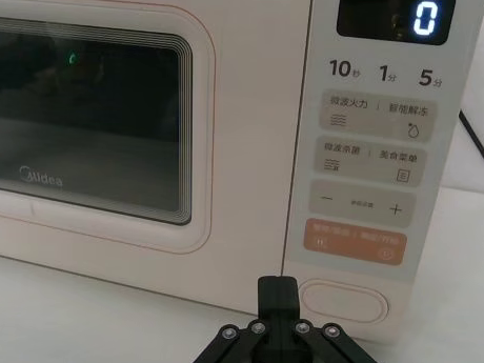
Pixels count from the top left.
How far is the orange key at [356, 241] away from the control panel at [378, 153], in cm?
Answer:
approximately 5.8 cm
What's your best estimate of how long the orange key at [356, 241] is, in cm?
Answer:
approximately 6.0 cm
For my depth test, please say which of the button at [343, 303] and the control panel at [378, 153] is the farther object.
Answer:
the button
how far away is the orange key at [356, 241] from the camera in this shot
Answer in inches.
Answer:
approximately 9.8 in
